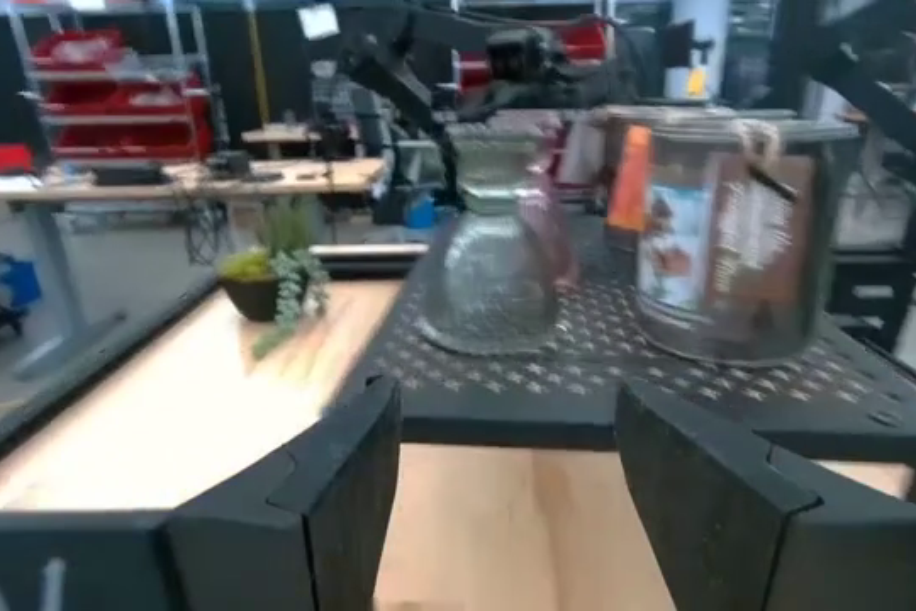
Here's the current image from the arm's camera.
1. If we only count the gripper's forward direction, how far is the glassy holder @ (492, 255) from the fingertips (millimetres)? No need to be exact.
~131 mm.
